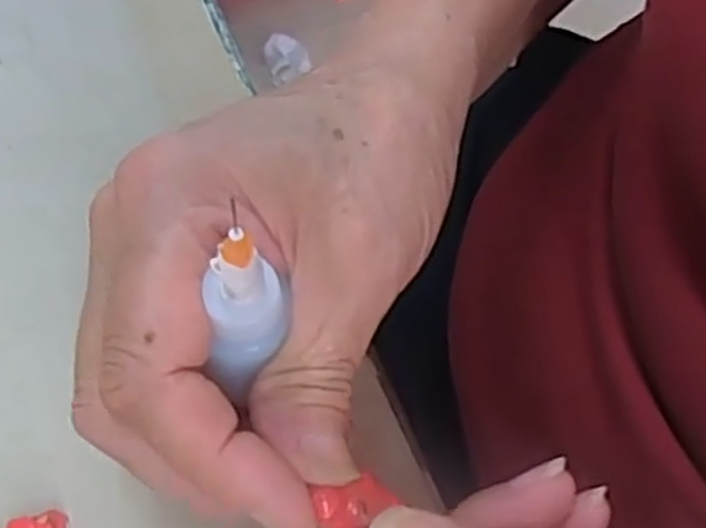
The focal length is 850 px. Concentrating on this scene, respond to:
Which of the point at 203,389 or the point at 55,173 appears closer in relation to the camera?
the point at 203,389

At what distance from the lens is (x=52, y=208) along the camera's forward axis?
24.7 cm

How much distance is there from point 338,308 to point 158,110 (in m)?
0.123

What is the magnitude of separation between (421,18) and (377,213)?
0.066 m

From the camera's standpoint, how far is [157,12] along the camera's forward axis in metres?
0.288

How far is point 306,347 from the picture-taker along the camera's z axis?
0.585 ft

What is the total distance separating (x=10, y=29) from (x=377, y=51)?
0.134 metres

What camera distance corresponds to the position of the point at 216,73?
0.922 feet

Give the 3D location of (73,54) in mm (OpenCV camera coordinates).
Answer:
(-91, -68, 272)

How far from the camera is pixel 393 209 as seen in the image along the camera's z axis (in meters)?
0.183

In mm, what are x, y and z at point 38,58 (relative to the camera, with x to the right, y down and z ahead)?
(-101, -66, 269)

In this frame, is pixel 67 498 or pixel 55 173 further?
pixel 55 173

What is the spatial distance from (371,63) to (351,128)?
0.026m

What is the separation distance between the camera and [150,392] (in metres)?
0.157

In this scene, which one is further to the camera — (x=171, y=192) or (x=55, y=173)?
(x=55, y=173)

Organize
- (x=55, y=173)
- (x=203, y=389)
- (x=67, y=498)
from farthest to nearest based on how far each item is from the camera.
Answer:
(x=55, y=173), (x=67, y=498), (x=203, y=389)

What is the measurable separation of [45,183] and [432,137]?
0.122m

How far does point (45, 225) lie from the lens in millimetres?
244

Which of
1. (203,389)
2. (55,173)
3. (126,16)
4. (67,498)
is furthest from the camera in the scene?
(126,16)

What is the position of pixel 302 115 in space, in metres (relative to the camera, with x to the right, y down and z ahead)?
(-0.011, -0.032, 0.186)

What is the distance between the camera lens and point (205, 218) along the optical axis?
0.167 m

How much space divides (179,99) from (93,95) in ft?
0.089

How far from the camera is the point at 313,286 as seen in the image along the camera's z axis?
0.177 m
